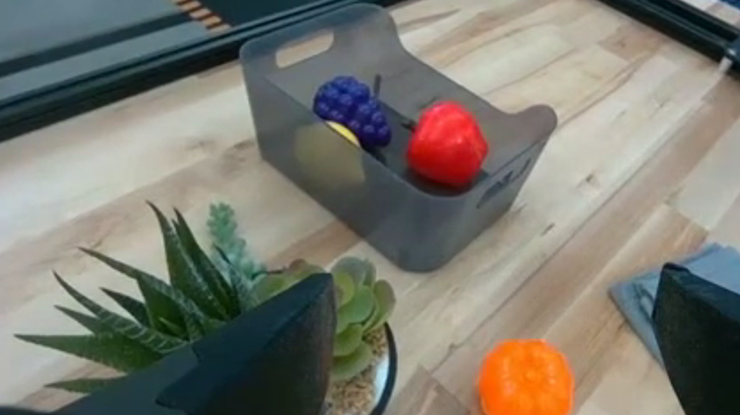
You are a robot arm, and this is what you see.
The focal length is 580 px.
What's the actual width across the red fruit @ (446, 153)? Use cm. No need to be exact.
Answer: 5cm
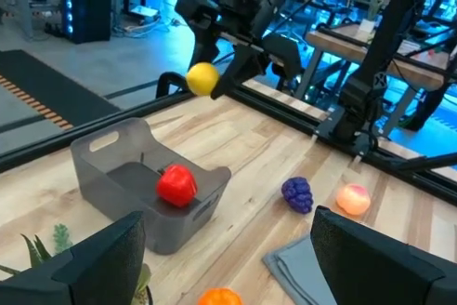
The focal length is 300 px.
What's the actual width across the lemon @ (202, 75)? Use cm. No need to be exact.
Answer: 4cm
